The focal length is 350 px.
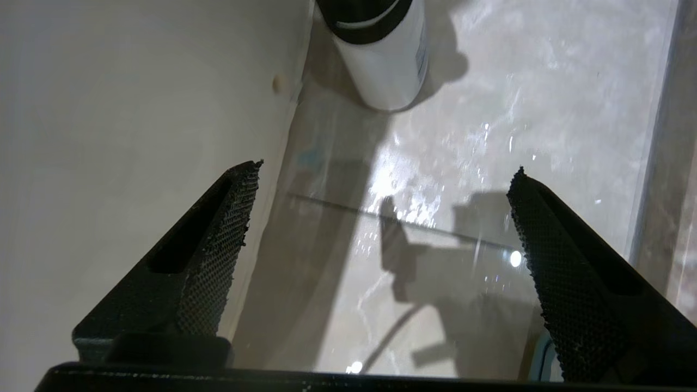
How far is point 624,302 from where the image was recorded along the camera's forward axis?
0.073m

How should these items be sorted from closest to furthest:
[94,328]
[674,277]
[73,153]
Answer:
[94,328], [73,153], [674,277]

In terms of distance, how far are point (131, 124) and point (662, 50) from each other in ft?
1.276

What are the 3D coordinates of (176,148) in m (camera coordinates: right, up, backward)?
(-0.110, 0.030, -0.221)

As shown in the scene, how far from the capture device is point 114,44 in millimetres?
173

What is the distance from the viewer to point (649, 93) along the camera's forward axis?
0.917 ft

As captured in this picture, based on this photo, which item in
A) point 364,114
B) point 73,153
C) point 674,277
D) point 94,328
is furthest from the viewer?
point 364,114

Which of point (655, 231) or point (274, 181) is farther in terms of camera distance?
point (274, 181)

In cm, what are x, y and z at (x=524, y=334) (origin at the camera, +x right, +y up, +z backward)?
(13.7, -11.0, -27.5)

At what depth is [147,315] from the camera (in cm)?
6.7

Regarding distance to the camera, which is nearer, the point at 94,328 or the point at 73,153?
the point at 94,328

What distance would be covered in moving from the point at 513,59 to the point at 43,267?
354mm

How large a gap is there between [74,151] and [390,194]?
0.733 feet

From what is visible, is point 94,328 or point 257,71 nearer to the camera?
point 94,328

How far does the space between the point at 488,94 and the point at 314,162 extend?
16.6 cm

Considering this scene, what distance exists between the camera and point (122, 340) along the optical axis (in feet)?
0.200

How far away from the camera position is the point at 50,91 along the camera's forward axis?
0.496ft

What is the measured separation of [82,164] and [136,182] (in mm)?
32

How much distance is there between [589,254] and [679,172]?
0.236 meters

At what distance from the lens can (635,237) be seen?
0.269 metres

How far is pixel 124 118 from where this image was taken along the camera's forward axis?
0.609ft

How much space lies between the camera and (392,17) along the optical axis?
0.628 feet

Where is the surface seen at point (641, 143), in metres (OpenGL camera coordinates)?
(0.231, 0.041, -0.277)
